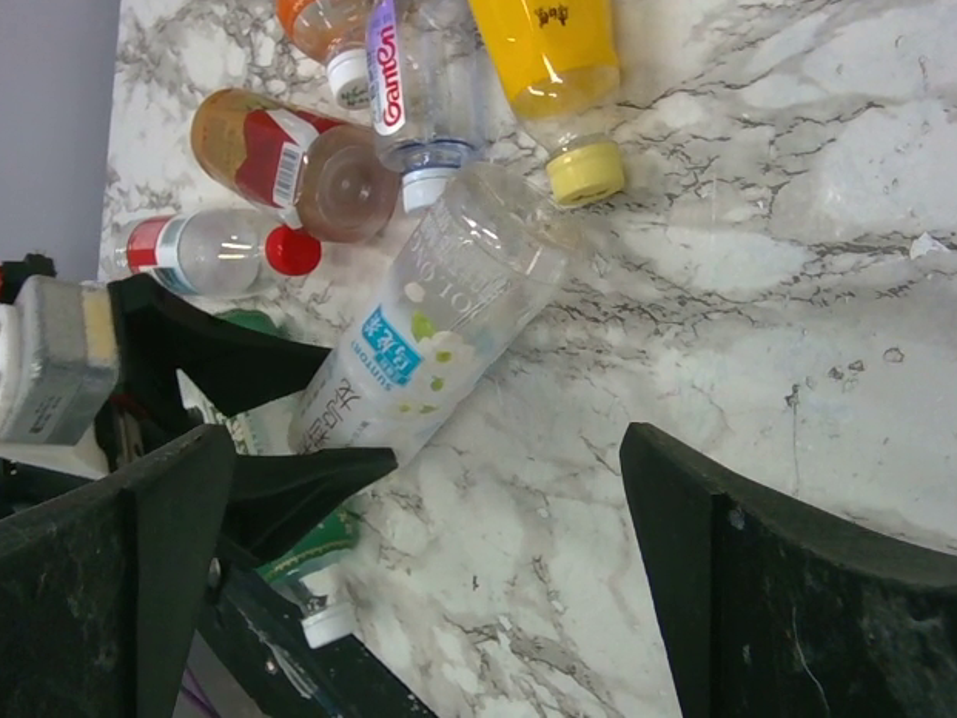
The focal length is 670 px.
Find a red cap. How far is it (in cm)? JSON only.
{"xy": [292, 248], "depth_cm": 40.3}
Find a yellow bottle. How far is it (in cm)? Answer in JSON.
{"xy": [541, 16], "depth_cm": 26.1}
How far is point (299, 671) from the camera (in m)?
0.480
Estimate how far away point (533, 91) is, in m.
0.273
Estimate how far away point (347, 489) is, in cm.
32.1
